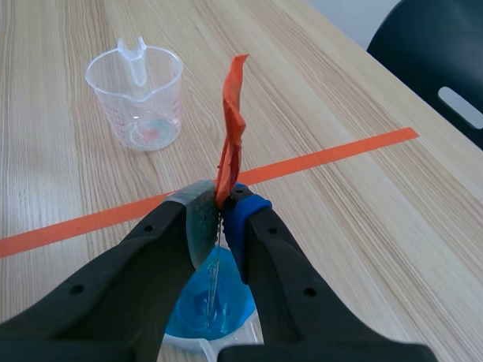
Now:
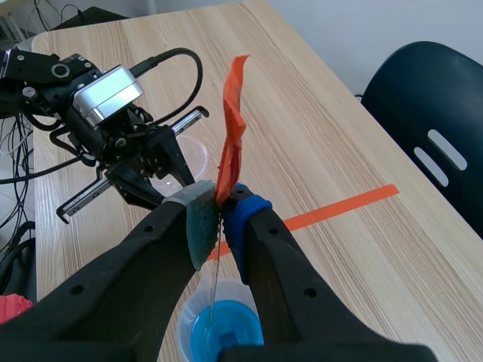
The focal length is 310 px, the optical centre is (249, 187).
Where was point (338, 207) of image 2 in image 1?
[347, 149]
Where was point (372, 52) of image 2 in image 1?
[369, 25]
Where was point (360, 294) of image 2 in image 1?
[383, 247]
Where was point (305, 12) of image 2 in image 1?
out of view
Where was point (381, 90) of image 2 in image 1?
[385, 48]
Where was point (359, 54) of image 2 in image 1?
[355, 28]
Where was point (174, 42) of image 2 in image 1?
out of view
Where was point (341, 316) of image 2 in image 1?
on the gripper
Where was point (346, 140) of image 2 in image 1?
[351, 84]
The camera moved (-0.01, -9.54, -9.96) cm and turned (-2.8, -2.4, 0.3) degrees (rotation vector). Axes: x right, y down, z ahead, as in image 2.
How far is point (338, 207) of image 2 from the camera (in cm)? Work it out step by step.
In image 1: (347, 149)
Lens distortion: small
With the camera's turn undone = (347, 149) rotated by (2.8, 2.4, -0.3) degrees = (362, 132)
Shift in y = 132 − 207 = -75 px
Pixels from centre = 132 − 187 = -55 px
Depth = (focal length × move down − pixels from centre × move ahead) / shift = (310 × (-9.54) − (-55) × (-9.96)) / (-75) = (-2957.4 − 547.8) / (-75) = -3505.2 / (-75) = 46.7 cm
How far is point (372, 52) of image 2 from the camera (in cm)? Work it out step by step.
In image 1: (369, 25)
Lens distortion: small
With the camera's turn undone = (369, 25) rotated by (2.8, 2.4, -0.3) degrees = (387, 1)
Shift in y = 1 − 52 = -51 px
Pixels from centre = 1 − 187 = -186 px
Depth = (focal length × move down − pixels from centre × move ahead) / shift = (310 × (-9.54) − (-186) × (-9.96)) / (-51) = (-2957.4 − 1852.56) / (-51) = -4809.96 / (-51) = 94.3 cm
